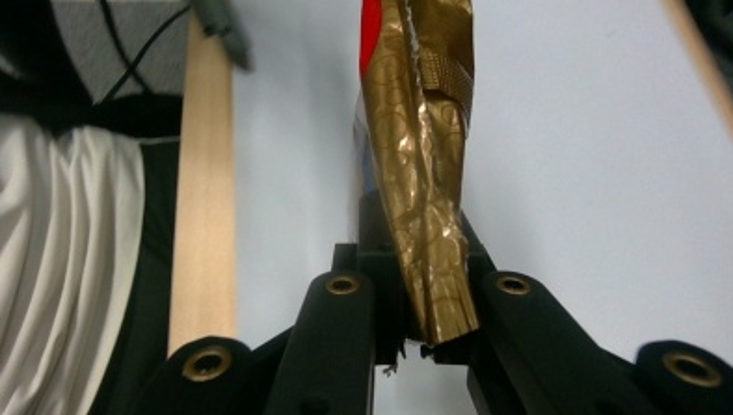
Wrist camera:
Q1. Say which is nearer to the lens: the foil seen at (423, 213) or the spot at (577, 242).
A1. The foil seen at (423, 213) is closest.

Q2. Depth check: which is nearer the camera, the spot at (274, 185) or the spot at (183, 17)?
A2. That's the spot at (274, 185).

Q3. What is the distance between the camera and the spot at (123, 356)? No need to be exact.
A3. It's 331 millimetres away.

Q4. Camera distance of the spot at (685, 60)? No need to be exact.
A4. Roughly 446 millimetres from the viewpoint.

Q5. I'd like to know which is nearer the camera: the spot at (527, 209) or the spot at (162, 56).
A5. The spot at (527, 209) is nearer the lens.

